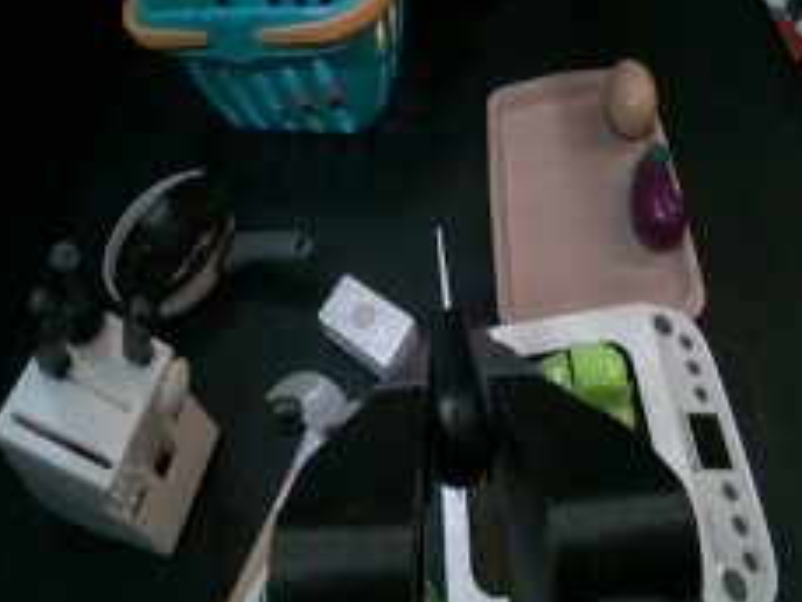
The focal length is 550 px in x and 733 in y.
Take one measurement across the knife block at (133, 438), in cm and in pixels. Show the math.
Actual size ≈ 11.8 cm
Edge pixels: (20, 382), (202, 472)
Size in pixels = √((202 - 20)² + (472 - 382)²) = 203 px
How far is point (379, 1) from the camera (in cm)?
44.8
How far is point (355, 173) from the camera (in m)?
0.521
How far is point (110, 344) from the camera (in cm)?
31.0
